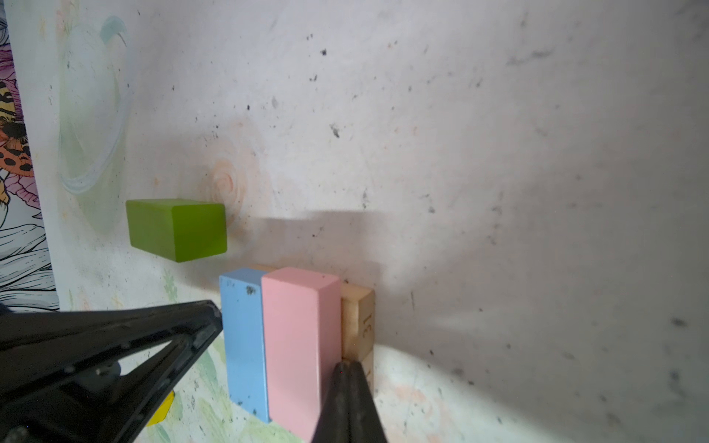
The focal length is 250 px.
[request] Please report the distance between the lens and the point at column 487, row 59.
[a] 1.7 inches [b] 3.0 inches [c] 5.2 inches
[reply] [b] 3.0 inches
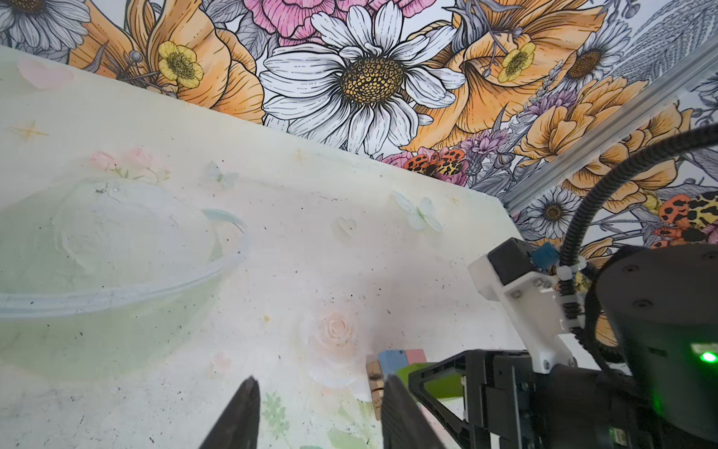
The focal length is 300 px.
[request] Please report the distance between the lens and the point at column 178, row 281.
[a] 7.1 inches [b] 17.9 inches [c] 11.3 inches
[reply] [c] 11.3 inches
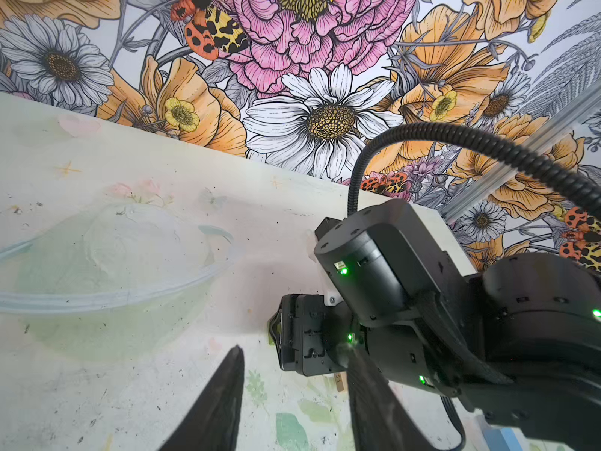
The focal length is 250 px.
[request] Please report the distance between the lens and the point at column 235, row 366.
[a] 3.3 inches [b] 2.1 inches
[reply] [a] 3.3 inches
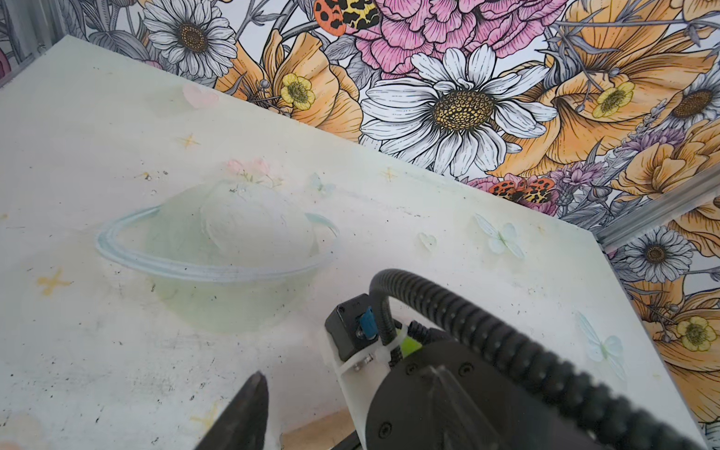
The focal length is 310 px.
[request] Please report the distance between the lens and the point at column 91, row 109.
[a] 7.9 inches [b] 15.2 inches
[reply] [b] 15.2 inches
